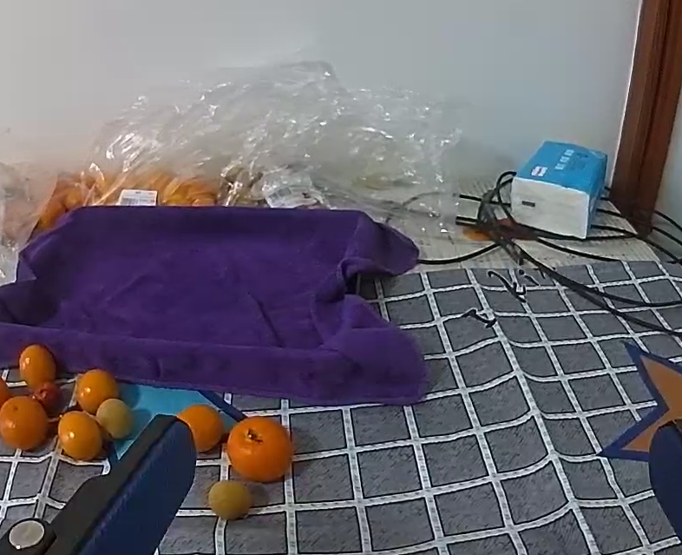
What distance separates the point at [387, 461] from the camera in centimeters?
32.5 centimetres

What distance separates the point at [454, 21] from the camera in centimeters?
57.6 centimetres

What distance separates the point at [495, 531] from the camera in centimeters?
27.4 centimetres

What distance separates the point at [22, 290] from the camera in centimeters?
42.2 centimetres

